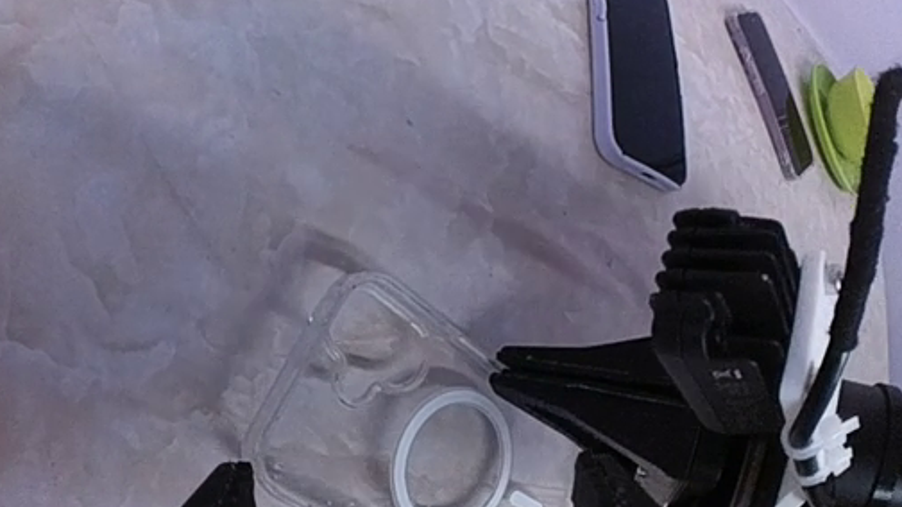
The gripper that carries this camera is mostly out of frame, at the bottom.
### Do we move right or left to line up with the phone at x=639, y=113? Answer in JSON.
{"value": "right"}

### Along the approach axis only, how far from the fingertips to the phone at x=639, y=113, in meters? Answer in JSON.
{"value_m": 0.248}

